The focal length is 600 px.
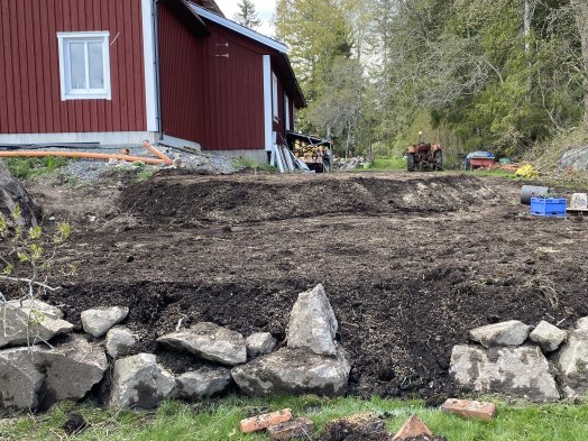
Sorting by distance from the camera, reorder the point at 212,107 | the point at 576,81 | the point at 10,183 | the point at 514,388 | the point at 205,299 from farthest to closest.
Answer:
the point at 576,81
the point at 212,107
the point at 10,183
the point at 205,299
the point at 514,388

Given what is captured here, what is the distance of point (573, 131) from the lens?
1752 cm

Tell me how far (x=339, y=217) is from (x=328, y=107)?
2834cm

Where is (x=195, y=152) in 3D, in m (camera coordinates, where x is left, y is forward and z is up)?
(2.46, 15.19, 1.72)

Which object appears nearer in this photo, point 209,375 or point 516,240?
point 209,375

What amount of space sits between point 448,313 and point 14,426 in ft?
10.3

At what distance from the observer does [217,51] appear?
1792 cm

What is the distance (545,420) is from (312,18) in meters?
43.0

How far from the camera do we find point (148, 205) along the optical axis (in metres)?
9.27

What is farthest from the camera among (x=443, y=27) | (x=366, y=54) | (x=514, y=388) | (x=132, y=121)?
(x=366, y=54)

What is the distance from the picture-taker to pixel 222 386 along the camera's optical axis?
416 cm

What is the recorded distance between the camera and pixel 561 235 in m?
7.21

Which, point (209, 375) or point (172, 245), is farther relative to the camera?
point (172, 245)

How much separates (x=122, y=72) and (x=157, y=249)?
27.9 ft

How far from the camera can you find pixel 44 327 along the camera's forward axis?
4.31 metres

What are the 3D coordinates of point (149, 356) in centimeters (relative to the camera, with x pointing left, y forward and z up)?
(99, 417, -94)

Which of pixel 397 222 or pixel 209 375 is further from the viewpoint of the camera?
pixel 397 222

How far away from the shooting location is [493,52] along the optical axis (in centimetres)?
2478

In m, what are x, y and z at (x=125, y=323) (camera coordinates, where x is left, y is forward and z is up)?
(1.26, 4.55, -0.78)

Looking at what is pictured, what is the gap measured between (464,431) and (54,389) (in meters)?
2.75

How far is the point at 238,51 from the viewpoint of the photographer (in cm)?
1791

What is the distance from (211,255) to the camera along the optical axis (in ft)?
19.6

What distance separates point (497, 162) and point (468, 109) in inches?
143
